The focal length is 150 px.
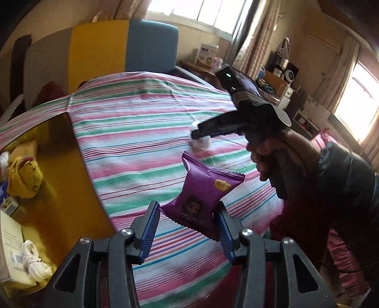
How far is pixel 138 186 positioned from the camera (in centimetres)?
20.4

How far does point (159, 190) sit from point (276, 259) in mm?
177

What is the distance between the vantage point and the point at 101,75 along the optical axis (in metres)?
0.66

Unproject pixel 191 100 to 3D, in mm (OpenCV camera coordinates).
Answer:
(15, -223, 472)

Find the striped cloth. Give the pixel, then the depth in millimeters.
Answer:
(142,132), 296 millimeters

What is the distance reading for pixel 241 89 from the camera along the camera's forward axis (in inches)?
6.35

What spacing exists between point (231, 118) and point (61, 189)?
0.27 meters

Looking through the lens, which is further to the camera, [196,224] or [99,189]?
[99,189]

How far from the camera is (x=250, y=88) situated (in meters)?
0.17

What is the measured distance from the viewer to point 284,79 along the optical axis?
5.341ft

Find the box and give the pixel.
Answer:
[59, 165]

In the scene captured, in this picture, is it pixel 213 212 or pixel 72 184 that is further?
pixel 72 184

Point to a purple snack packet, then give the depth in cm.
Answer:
[201,192], 11.0 cm

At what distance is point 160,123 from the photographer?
338 millimetres

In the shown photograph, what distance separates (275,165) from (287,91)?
7.298 ft

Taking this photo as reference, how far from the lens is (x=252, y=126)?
0.16m

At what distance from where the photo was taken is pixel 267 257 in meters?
0.06

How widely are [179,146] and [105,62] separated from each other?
816 mm

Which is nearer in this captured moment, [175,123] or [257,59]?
[175,123]

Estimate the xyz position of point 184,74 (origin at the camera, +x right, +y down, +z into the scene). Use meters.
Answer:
(-0.013, -0.594, 0.825)
